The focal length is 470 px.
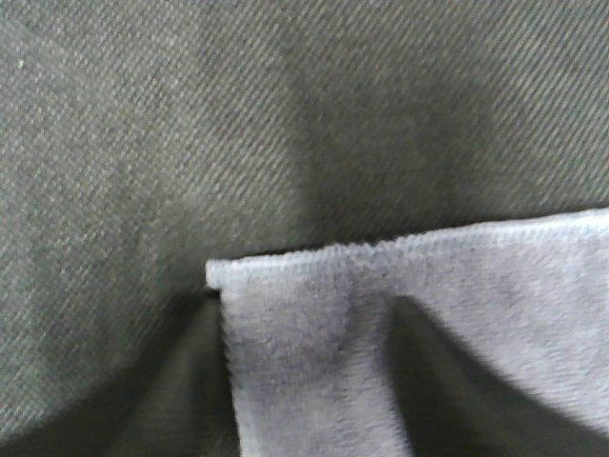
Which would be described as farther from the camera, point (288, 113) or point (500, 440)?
point (288, 113)

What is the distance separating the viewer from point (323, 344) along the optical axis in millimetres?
119

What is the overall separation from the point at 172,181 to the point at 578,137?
103 millimetres

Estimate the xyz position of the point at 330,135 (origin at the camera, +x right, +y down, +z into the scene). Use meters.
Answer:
(0.007, -0.018, 0.120)

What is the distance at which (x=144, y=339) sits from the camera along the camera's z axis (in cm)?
11.9

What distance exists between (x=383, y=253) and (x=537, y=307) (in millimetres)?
41

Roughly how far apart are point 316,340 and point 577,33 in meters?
0.101

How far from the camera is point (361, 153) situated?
0.120 meters

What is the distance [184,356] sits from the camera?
88 millimetres

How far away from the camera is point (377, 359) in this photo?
0.118 m

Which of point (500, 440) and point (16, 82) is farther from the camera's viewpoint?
point (16, 82)

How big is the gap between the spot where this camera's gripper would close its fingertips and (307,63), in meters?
0.069

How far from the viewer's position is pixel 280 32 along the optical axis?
12.1 centimetres

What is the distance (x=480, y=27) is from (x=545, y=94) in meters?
0.024

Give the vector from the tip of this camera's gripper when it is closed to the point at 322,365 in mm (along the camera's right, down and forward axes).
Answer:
(5, 8, -2)

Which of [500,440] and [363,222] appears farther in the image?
[363,222]

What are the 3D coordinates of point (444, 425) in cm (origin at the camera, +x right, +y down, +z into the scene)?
(2.5, 3.8, 8.3)

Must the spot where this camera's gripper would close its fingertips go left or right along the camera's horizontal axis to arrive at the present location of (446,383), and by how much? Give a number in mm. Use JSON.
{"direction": "right", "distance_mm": 25}

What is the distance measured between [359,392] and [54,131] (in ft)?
0.332

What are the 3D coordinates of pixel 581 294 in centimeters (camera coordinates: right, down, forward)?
(7.0, 2.2, 11.9)

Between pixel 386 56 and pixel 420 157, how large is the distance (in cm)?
2.7

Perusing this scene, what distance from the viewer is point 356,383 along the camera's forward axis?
0.118 metres

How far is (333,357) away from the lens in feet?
0.389

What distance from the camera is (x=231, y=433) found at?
0.127 m
